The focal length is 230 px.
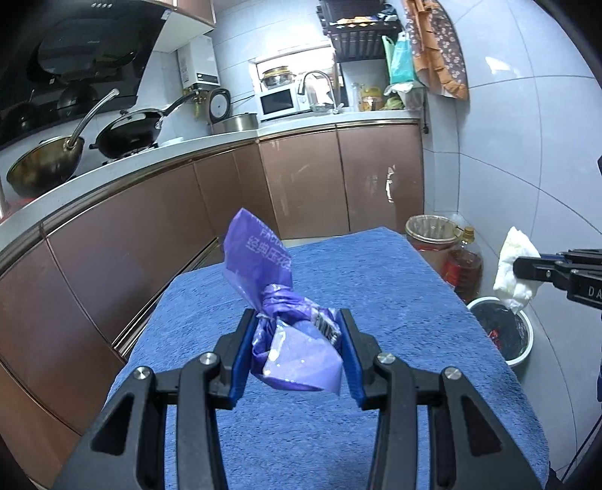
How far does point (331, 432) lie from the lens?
190 millimetres

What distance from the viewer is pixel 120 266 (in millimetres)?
444

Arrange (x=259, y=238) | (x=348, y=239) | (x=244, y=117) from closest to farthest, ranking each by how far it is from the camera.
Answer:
(x=259, y=238)
(x=348, y=239)
(x=244, y=117)

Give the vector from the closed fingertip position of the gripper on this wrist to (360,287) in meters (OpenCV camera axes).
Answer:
(0.110, 0.023, 0.262)

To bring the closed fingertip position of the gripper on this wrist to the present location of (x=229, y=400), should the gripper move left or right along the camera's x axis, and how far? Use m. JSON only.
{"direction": "left", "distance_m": 0.022}

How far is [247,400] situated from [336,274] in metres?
0.280

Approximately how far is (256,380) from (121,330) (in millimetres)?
415

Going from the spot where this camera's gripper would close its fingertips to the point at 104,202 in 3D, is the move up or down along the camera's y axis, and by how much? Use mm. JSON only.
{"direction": "up", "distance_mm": 156}

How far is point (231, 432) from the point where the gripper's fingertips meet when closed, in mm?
200

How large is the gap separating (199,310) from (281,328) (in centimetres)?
38.4

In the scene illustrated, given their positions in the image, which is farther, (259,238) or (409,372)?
(259,238)

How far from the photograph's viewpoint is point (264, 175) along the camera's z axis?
4.214 ft

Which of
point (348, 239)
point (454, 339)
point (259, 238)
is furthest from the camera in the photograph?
point (348, 239)

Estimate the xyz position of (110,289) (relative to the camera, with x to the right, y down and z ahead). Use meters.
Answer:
(-0.444, 0.084, 0.409)

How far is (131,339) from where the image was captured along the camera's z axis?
0.447 m

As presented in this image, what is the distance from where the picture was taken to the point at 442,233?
968mm

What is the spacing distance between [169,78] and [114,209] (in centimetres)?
134.1

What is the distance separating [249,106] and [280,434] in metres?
1.978

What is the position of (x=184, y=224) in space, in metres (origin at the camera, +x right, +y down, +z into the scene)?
(-0.367, -0.098, 0.684)

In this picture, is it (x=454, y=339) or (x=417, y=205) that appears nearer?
(x=454, y=339)

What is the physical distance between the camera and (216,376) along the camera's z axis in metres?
0.069

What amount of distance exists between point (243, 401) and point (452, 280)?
88.1cm

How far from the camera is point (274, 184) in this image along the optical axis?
51.60 inches

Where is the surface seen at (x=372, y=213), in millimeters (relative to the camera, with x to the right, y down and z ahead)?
(431, -236, 1268)

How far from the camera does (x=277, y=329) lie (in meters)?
0.089

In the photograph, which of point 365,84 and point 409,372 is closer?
point 409,372

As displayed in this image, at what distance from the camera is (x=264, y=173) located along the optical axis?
1286 mm
